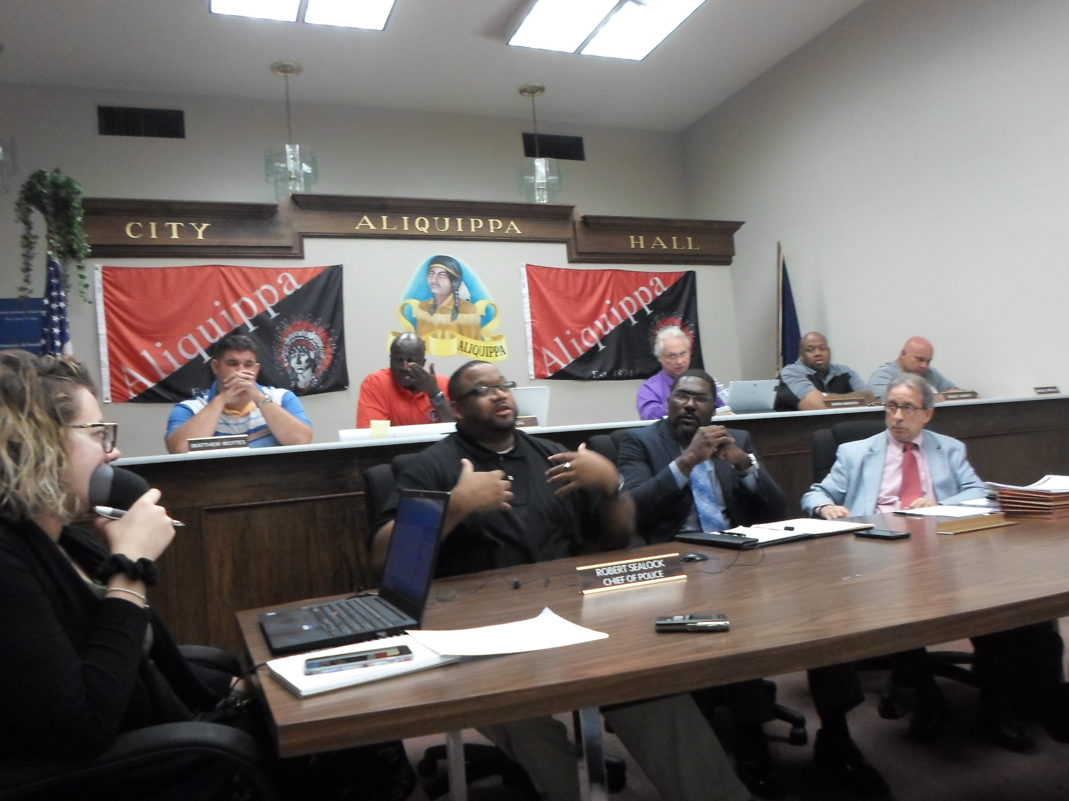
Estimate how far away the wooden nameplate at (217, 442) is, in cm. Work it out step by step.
Edges: (188, 444), (248, 440)
Real size: about 21.7 cm
Size in pixels = sqrt((248 - 188)^2 + (444 - 440)^2) = 60 px
Focal length: about 770 px
Distance = focal length * real size / size in pixels = 770 * 21.7 / 60 = 278.5 cm
